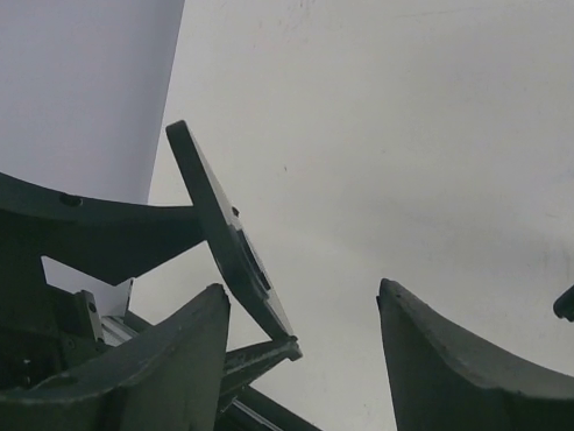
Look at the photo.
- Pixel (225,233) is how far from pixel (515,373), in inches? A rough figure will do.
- 4 inches
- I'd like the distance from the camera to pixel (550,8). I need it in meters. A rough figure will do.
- 0.37 meters
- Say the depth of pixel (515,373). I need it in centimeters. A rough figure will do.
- 7 centimeters
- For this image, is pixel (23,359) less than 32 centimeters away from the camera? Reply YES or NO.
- YES
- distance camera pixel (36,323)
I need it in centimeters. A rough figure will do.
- 17 centimeters
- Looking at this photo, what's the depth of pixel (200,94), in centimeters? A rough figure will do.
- 68 centimeters
